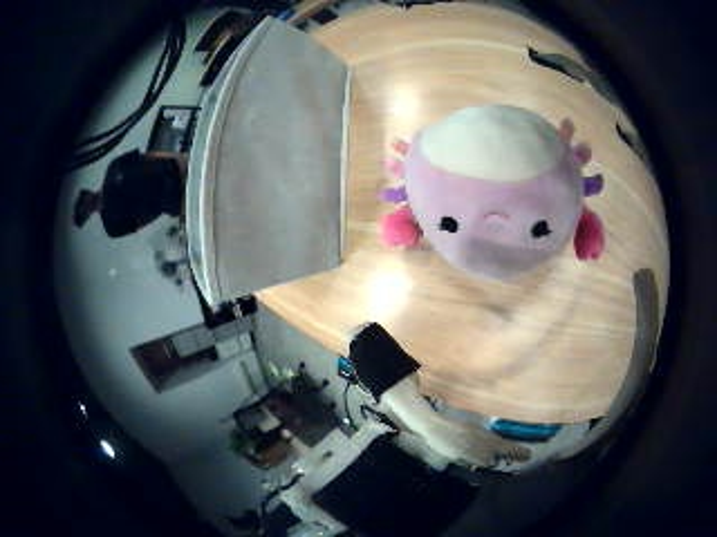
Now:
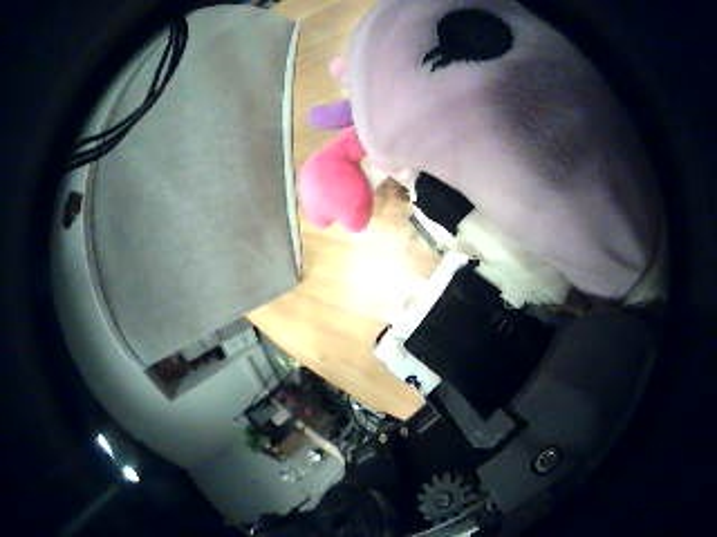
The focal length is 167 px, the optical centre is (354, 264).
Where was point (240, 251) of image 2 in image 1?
[313, 232]
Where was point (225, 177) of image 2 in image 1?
[311, 184]
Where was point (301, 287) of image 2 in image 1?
[337, 270]
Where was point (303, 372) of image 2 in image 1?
[299, 378]
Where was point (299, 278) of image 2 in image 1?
[340, 260]
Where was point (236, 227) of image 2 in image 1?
[313, 216]
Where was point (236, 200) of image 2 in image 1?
[316, 199]
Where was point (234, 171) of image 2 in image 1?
[316, 181]
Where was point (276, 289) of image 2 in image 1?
[327, 264]
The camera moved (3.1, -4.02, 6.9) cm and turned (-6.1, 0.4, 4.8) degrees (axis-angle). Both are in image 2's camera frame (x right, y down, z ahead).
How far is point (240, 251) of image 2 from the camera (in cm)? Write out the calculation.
Match in image 1: (313, 232)
Lens distortion: too large to triangulate
Depth ≈ 10.5 cm
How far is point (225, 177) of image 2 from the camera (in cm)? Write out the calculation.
Match in image 1: (311, 184)
Lens distortion: too large to triangulate
Depth ≈ 8.4 cm
